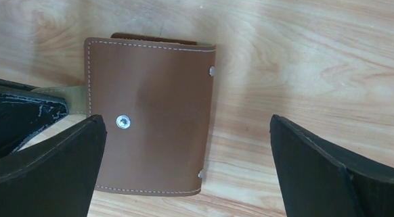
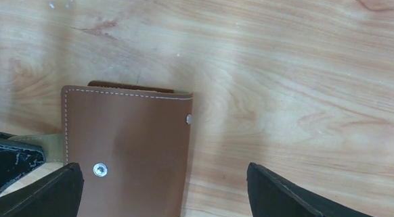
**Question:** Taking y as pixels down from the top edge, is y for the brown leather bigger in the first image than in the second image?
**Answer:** no

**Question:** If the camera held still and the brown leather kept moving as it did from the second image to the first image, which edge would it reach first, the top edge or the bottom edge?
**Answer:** the top edge

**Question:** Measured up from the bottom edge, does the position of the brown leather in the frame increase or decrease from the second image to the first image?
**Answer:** increase

